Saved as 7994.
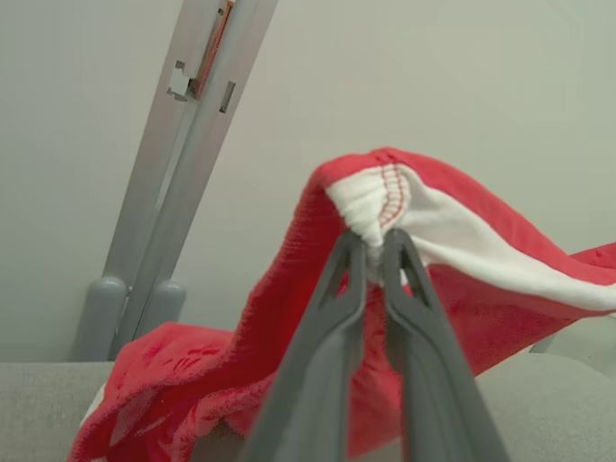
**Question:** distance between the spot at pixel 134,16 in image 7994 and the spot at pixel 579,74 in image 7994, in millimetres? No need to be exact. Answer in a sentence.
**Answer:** My estimate is 634 mm.

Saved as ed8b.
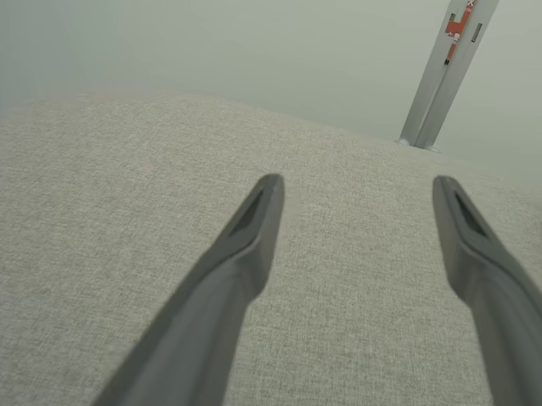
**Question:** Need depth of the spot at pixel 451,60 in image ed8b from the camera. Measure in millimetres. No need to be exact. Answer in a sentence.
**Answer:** It's roughly 630 mm from the lens.

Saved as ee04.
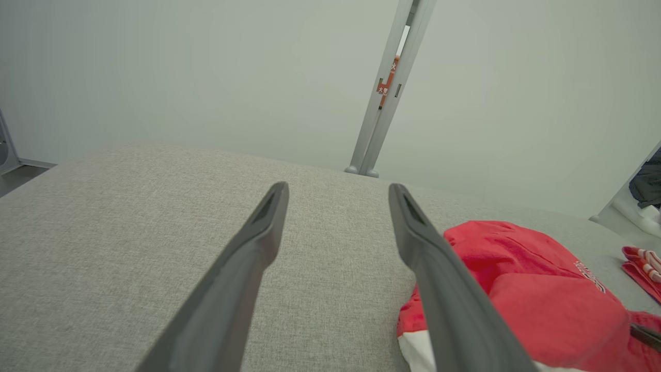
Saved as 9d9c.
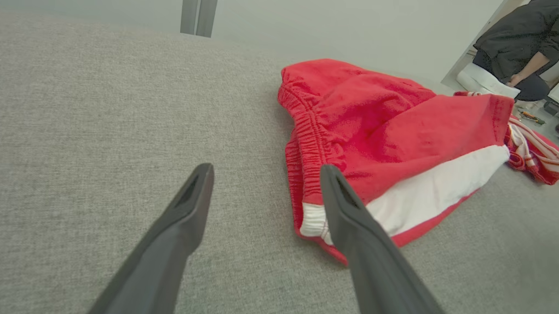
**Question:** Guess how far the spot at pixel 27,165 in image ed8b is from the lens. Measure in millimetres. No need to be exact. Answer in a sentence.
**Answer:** The depth is 312 mm.

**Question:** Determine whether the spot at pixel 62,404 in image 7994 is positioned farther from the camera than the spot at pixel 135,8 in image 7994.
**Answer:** Nope.

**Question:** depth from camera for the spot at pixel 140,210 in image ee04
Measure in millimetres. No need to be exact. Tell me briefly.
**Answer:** Depth: 258 mm.

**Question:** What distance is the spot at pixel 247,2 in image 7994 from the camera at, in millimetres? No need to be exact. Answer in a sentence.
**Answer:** It's 436 mm away.

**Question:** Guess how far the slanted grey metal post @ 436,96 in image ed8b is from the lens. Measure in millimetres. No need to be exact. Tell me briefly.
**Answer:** 676 mm, roughly.

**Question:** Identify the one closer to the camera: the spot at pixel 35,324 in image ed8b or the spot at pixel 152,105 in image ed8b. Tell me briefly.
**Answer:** Going with the spot at pixel 35,324 in image ed8b.

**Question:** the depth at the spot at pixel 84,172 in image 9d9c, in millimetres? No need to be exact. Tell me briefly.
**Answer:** 152 mm, roughly.

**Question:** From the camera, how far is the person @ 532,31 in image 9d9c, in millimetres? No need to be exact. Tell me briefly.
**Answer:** Maybe 1882 mm.

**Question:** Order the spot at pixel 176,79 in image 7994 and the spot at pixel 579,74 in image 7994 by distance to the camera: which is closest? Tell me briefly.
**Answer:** Looks like the spot at pixel 176,79 in image 7994.

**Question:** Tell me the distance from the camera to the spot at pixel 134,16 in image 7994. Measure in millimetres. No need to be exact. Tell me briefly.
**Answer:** Maybe 409 mm.

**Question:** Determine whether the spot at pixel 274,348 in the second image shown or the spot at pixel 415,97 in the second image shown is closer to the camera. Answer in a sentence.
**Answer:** It's the spot at pixel 274,348 in the second image shown.

